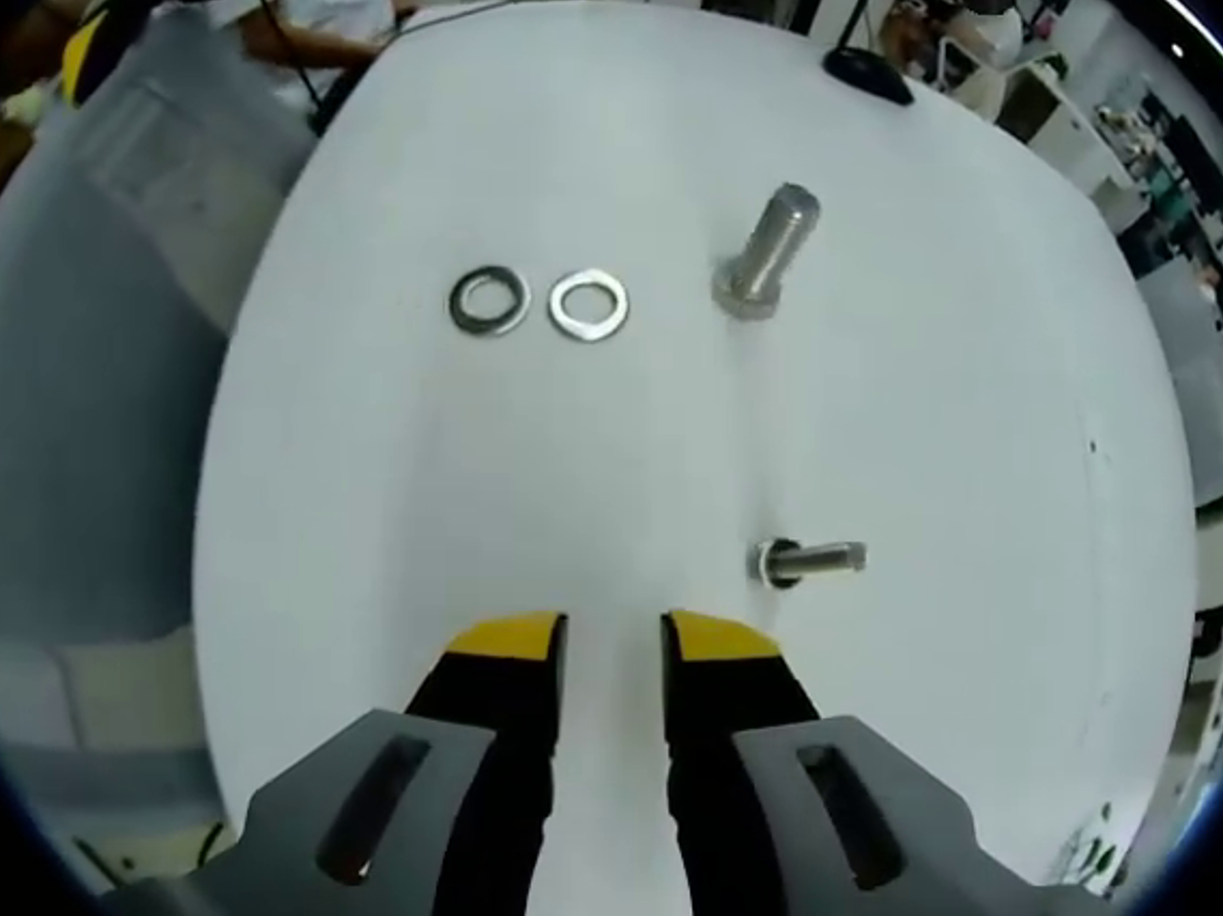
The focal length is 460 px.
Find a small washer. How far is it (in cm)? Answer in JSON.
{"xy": [585, 330], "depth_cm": 18.7}
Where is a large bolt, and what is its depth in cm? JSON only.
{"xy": [746, 284], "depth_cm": 18.2}
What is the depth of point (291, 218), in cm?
20.6
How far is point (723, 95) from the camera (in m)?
0.264
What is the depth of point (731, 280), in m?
0.192
